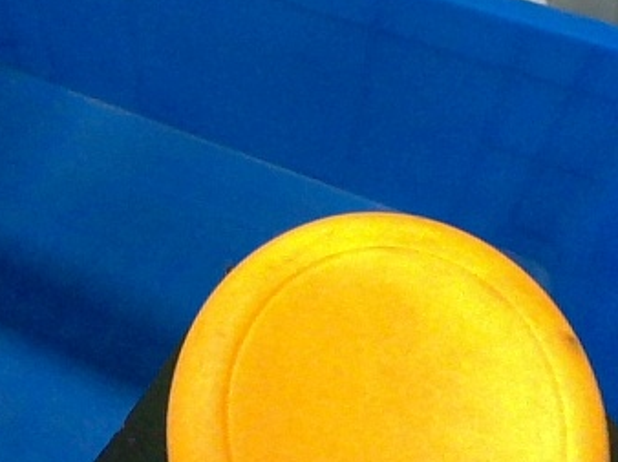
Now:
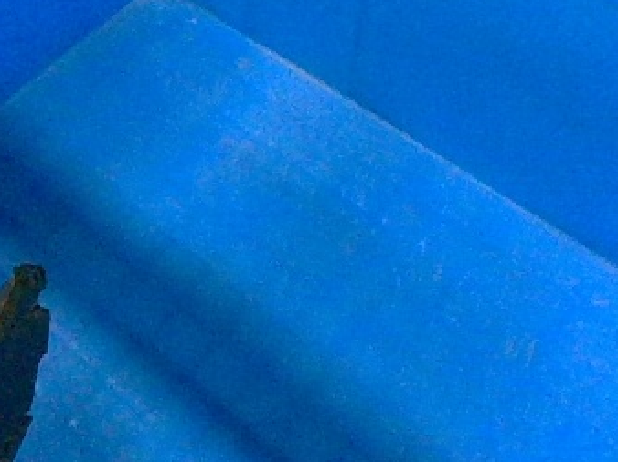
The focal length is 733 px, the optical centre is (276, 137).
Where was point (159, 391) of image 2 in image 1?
[23, 349]
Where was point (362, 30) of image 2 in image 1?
[136, 58]
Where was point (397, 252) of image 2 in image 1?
[192, 215]
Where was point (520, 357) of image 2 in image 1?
hidden
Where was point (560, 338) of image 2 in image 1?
hidden
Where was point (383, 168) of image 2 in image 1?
[174, 160]
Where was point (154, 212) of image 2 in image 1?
[0, 225]
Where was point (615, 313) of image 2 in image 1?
hidden
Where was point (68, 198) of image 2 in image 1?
out of view
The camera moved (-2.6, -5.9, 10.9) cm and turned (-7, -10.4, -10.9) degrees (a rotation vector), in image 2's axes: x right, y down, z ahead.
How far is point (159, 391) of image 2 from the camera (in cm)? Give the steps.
Match in image 1: (23, 349)
Lens distortion: small
Corrected for the turn = (23, 349) rotated by (7, 10.4, 10.9) degrees = (144, 212)
Disparity in y = 212 − 391 = -179 px
Pixels from centre = 212 − 137 = 75 px
Depth = (focal length × move down − pixels from centre × move ahead) ÷ disparity = (733 × (-5.9) − 75 × 10.9) ÷ (-179) = (-4324.7 − 817.5) ÷ (-179) = -5142.2 ÷ (-179) = 28.7 cm
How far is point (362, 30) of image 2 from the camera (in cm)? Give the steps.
Match in image 1: (136, 58)
Lens distortion: small
Corrected for the turn = (136, 58) rotated by (7, 10.4, 10.9) degrees = (295, -45)
Disparity in y = -45 − 30 = -75 px
Pixels from centre = -45 − 137 = -182 px
Depth = (focal length × move down − pixels from centre × move ahead) ÷ disparity = (733 × (-5.9) − (-182) × 10.9) ÷ (-75) = (-4324.7 − (-1983.8)) ÷ (-75) = -2340.9 ÷ (-75) = 31.2 cm
